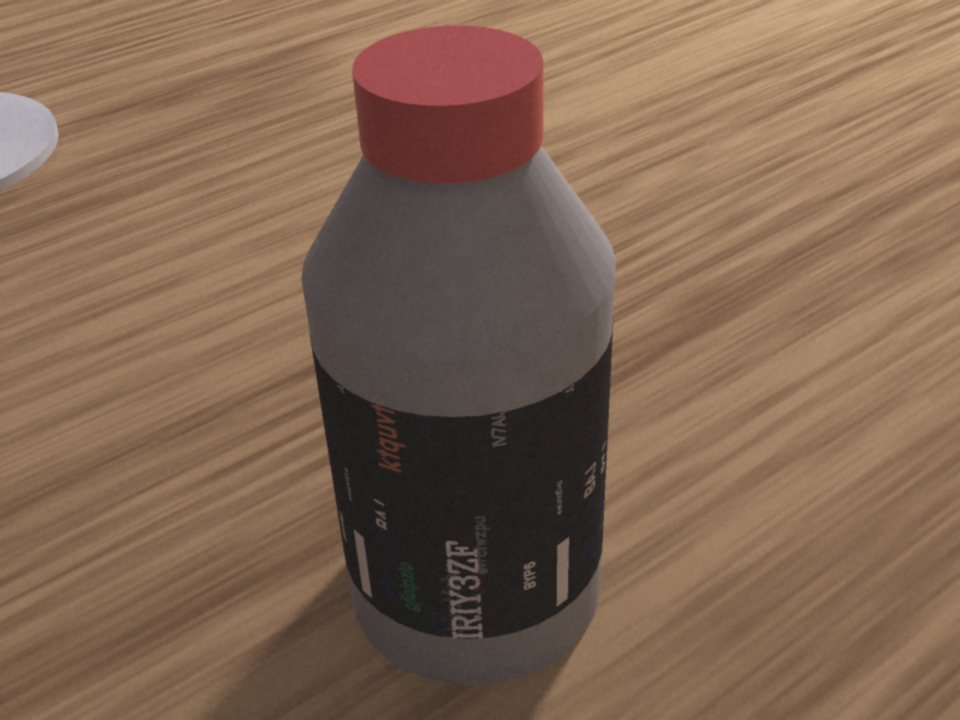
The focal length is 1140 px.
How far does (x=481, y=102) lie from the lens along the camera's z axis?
0.169 metres

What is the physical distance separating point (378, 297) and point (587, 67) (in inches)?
12.14

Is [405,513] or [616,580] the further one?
[616,580]

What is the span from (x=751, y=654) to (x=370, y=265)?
0.390 feet

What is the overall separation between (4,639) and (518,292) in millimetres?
145

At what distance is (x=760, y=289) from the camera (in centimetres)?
33.9

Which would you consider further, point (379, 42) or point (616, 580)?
point (616, 580)

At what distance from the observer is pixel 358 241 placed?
0.185 meters

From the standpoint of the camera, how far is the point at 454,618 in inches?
8.69

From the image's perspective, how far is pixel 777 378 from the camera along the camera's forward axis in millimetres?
307

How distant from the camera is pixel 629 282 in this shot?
34.4 cm

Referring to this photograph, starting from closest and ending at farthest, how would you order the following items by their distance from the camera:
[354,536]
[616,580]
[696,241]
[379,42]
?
[379,42] → [354,536] → [616,580] → [696,241]

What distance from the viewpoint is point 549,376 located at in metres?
0.189

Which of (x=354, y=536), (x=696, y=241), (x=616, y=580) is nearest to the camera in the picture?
(x=354, y=536)

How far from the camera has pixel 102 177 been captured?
1.333 ft

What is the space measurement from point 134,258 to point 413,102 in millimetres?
219

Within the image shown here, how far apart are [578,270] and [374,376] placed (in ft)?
0.124

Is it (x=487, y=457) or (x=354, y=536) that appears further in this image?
(x=354, y=536)

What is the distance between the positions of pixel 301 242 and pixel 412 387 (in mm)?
193

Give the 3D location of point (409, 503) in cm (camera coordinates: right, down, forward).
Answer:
(-1.3, 2.5, 20.3)

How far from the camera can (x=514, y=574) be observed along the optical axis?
0.214 m

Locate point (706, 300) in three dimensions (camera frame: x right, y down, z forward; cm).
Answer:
(6.6, -1.7, 33.6)

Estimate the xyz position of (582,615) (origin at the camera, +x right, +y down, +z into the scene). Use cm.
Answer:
(2.1, 5.3, 23.8)
